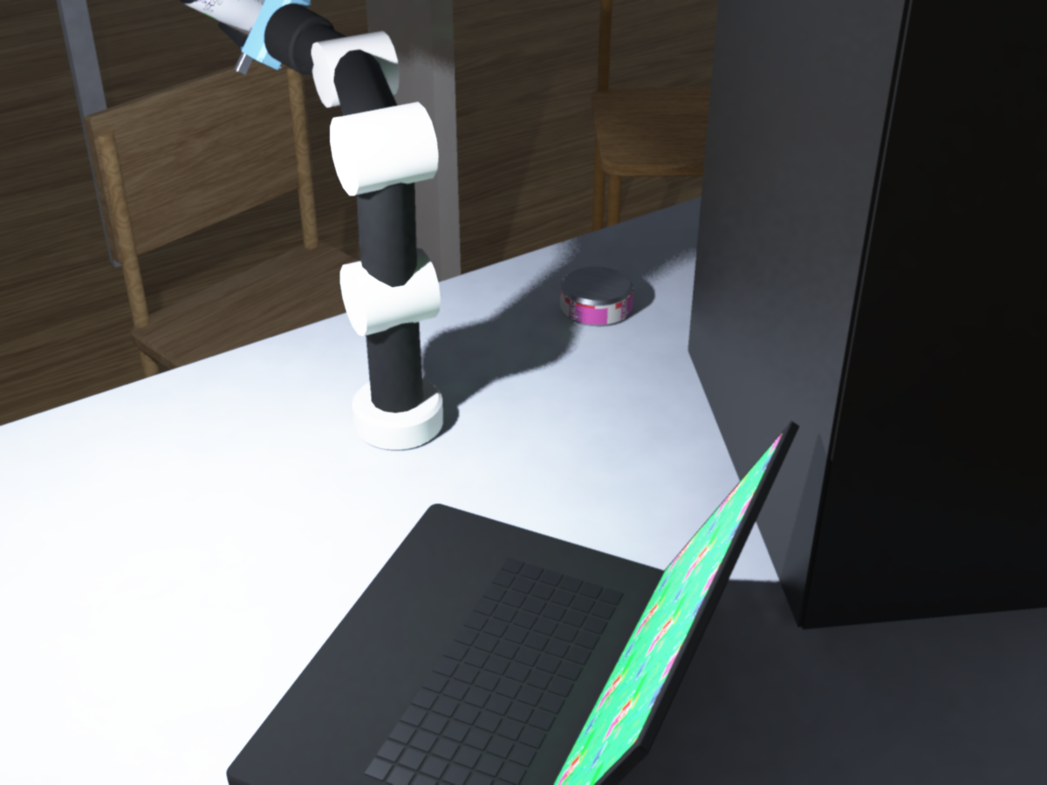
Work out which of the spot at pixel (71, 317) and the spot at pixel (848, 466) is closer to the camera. Looks like the spot at pixel (848, 466).
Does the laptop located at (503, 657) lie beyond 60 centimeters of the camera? yes
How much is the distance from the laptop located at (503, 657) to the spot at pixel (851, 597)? Close to 30.1 centimeters.
